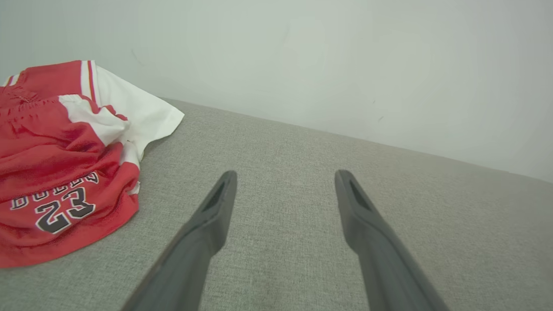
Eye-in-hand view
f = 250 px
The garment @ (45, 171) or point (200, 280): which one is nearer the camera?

point (200, 280)

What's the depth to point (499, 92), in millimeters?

roughly 553 millimetres

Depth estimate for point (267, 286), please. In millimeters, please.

roughly 182 millimetres

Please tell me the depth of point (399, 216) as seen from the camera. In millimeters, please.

roughly 270 millimetres

